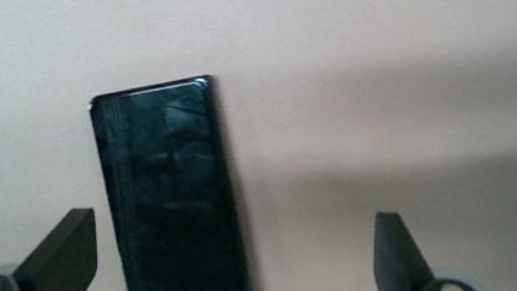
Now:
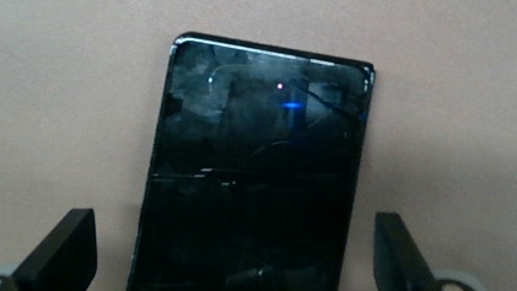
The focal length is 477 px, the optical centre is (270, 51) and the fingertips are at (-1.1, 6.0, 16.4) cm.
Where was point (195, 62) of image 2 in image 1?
[103, 113]
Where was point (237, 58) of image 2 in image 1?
[126, 101]
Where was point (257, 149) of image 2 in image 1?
[157, 150]
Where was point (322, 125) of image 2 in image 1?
[188, 124]
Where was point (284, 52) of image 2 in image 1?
[149, 88]
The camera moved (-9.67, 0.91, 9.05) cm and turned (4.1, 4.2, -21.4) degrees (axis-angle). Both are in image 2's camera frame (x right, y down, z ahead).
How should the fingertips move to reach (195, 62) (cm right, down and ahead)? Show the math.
Same point in image 1: (103, 113)
Lens distortion: small
Corrected for the turn = (103, 113) rotated by (-4.1, -4.2, 21.4) degrees = (44, 75)
Shift in x = 44 - 195 = -151 px
Pixels from centre = 44 - 270 = -226 px
Depth = (focal length * move right - pixels from centre * move ahead) / shift = (477 * (-9.67) - (-226) * 9.05) / (-151) = (-4612.59 - (-2045.3)) / (-151) = -2567.29 / (-151) = 17.0 cm
Right of the camera = (x - centre x) * depth / focal length = (195 - 270) * 17.0 / 477 = -2.7 cm
Down from the camera = (y - centre y) * depth / focal length = (62 - 51) * 17.0 / 477 = 0.4 cm
From the fingertips = (right, down, depth) - fingertips = (-2.7, 0.4, 17.0) - (-1.1, 6.0, 16.4) = (-1.6, -5.6, 0.6) cm
Between the fingers? no
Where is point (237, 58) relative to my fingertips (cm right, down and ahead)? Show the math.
Same point in image 1: (126, 101)
Lens distortion: small
Corrected for the turn = (126, 101) rotated by (-4.1, -4.2, 21.4) degrees = (72, 72)
Shift in x = 72 - 237 = -165 px
Pixels from centre = 72 - 270 = -198 px
Depth = (focal length * move right - pixels from centre * move ahead) / shift = (477 * (-9.67) - (-198) * 9.05) / (-165) = (-4612.59 - (-1791.9)) / (-165) = -2820.69 / (-165) = 17.1 cm
Right of the camera = (x - centre x) * depth / focal length = (237 - 270) * 17.1 / 477 = -1.2 cm
Down from the camera = (y - centre y) * depth / focal length = (58 - 51) * 17.1 / 477 = 0.3 cm
From the fingertips = (right, down, depth) - fingertips = (-1.2, 0.3, 17.1) - (-1.1, 6.0, 16.4) = (-0.1, -5.7, 0.7) cm
Between the fingers? no
